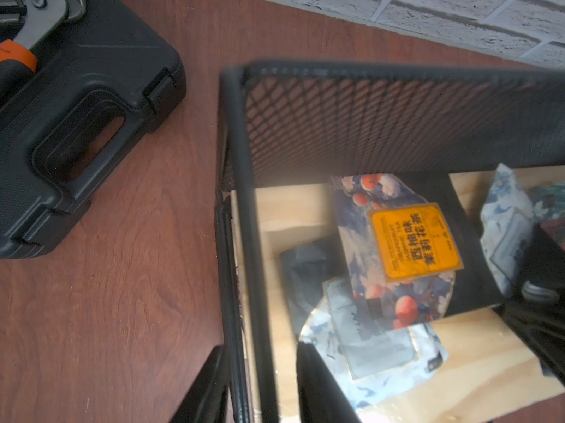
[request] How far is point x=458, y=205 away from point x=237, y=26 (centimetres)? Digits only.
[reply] 33.2
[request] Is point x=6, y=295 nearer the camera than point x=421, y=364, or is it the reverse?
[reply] point x=421, y=364
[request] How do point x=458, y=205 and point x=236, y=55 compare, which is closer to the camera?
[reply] point x=458, y=205
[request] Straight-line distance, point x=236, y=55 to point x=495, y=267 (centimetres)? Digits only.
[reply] 34.3
